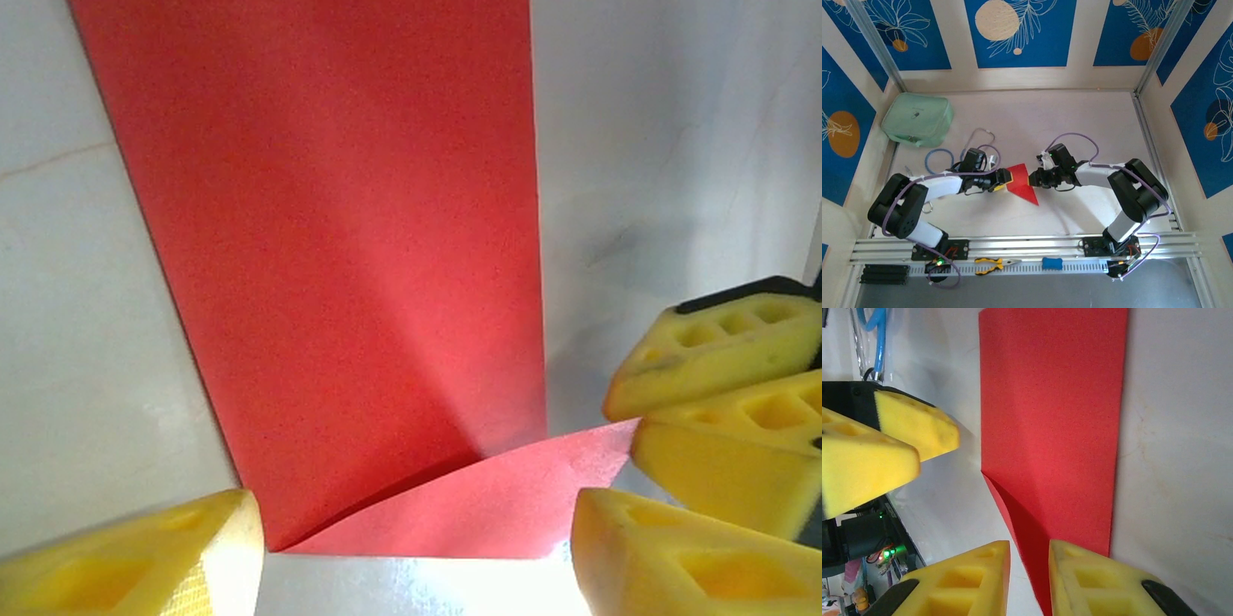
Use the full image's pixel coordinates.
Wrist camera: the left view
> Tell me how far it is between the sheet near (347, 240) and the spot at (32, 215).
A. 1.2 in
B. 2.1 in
B. 2.1 in
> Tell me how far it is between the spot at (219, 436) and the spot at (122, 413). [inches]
0.7 in
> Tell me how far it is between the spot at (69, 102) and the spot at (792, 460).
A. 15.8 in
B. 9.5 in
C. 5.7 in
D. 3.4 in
C. 5.7 in
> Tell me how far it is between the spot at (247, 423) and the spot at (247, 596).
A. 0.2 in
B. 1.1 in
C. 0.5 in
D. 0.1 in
B. 1.1 in
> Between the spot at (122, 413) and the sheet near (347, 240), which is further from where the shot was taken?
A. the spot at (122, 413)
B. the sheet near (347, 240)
B. the sheet near (347, 240)
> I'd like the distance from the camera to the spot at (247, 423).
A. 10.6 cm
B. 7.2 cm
A. 10.6 cm
